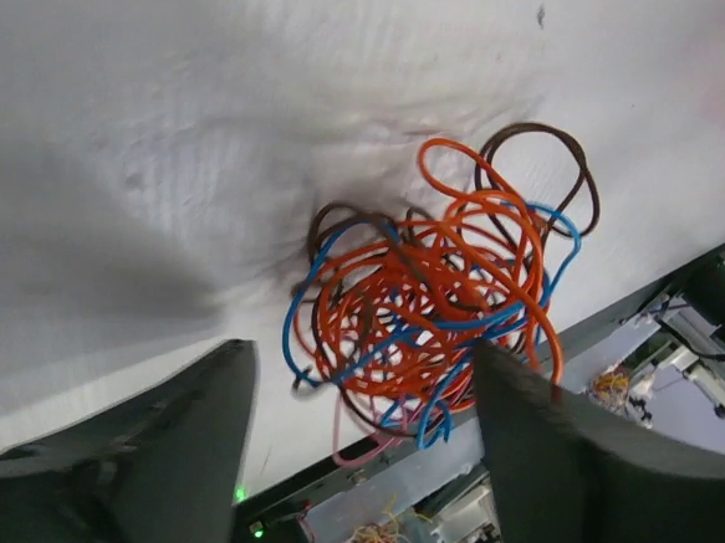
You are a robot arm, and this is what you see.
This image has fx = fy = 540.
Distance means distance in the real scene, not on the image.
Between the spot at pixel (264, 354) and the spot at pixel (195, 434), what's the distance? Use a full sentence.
The distance of the spot at pixel (264, 354) from the spot at pixel (195, 434) is about 8.6 cm.
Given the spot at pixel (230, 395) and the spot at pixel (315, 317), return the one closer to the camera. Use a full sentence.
Comparing how far the spot at pixel (230, 395) and the spot at pixel (315, 317) are from the camera, the nearer is the spot at pixel (230, 395).
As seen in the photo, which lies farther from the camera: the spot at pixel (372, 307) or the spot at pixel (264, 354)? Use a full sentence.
Between the spot at pixel (264, 354) and the spot at pixel (372, 307), the one that lies farther from the camera is the spot at pixel (264, 354).
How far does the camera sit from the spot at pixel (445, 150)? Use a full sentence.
The range from the camera to the spot at pixel (445, 150) is 15.0 cm.
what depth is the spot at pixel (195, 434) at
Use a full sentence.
The depth of the spot at pixel (195, 434) is 9.3 cm.
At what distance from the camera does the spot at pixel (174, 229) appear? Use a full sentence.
The depth of the spot at pixel (174, 229) is 11.4 cm.
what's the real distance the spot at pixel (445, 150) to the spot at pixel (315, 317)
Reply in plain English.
Straight-line distance, the spot at pixel (445, 150) to the spot at pixel (315, 317): 6.1 cm.
